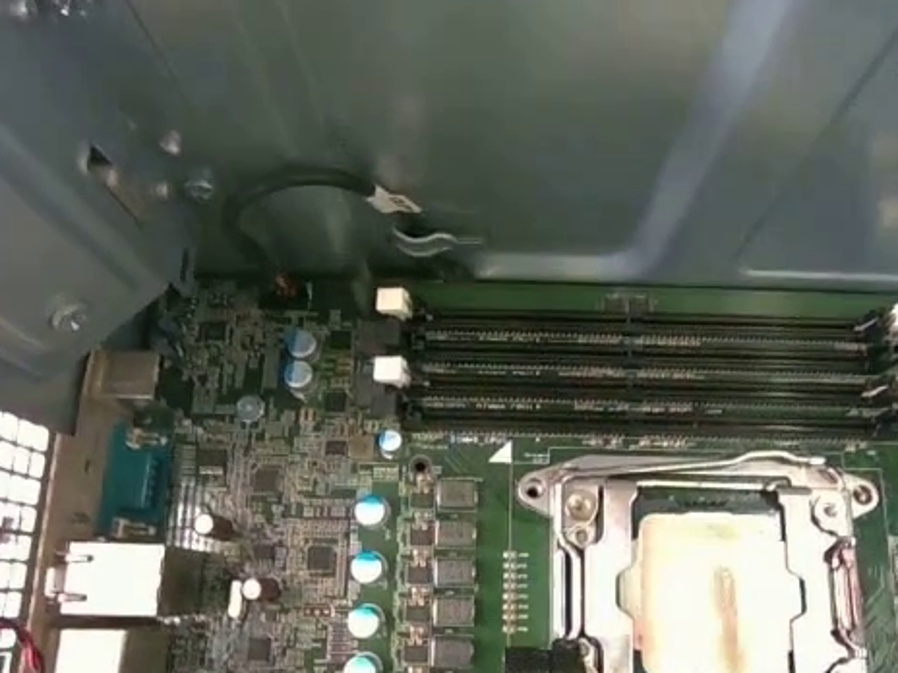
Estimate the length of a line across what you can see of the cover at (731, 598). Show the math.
Physical size ~ 8.3 cm
Endpoints: (553, 603), (860, 595)
Size in pixels = sqrt((860 - 553)**2 + (603 - 595)**2) = 307 px
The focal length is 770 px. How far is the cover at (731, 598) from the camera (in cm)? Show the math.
Depth = focal length * physical size / size in pixels = 770 * 8.3 / 307 = 20.8 cm
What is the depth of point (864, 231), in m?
0.202
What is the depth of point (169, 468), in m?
0.214
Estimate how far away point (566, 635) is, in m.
0.202
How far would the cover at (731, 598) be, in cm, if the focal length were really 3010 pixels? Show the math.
Depth = focal length * physical size / size in pixels = 3010 * 8.3 / 307 = 81.4 cm
